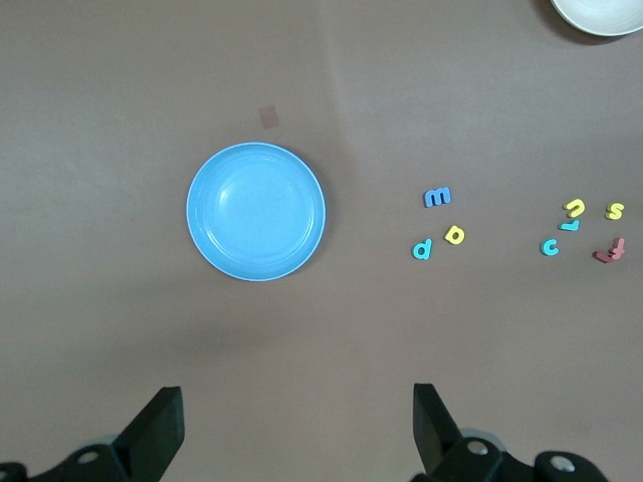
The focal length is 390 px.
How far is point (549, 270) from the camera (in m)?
0.598
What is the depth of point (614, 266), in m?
0.599
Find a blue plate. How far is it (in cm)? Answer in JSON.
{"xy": [255, 198], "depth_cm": 56.6}
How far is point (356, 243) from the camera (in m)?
0.587
